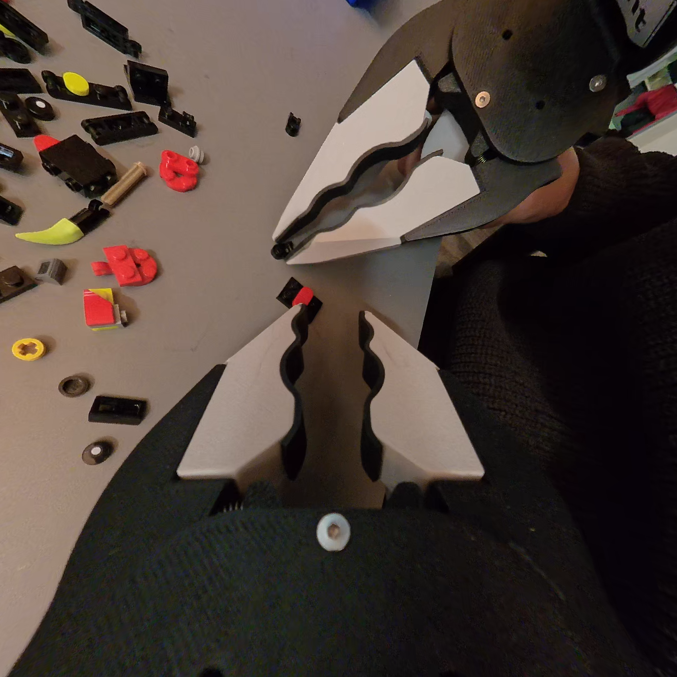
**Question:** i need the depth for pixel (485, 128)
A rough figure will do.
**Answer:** 12 centimetres

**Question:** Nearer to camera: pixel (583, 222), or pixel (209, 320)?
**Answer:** Pixel (209, 320)

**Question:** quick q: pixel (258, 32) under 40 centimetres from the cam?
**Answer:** Yes

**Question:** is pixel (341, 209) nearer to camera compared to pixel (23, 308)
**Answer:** No

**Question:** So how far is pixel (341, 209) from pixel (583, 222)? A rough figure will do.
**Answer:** 20 centimetres

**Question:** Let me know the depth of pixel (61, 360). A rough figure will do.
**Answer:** 10 centimetres

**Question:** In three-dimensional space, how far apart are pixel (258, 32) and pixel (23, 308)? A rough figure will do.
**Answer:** 22 centimetres

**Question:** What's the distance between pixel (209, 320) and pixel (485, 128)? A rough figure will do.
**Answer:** 15 centimetres

